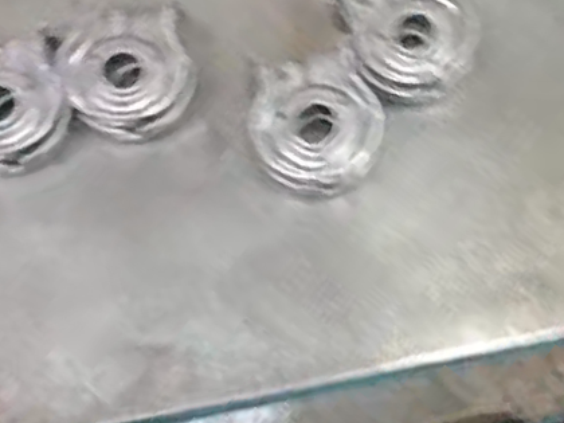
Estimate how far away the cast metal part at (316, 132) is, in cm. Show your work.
Opposite edges: (317, 54), (317, 196)
Physical size ≈ 12.0 cm
Size in pixels = 196 - 54 = 142 px
Focal length ≈ 780 px
Distance = focal length * physical size / size in pixels = 780 * 12.0 / 142 = 65.9 cm
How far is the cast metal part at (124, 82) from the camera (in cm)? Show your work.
Opposite edges: (54, 68), (194, 68)
Physical size ≈ 12.5 cm
Size in pixels = 194 - 54 = 140 px
Distance = focal length * physical size / size in pixels = 780 * 12.5 / 140 = 69.6 cm
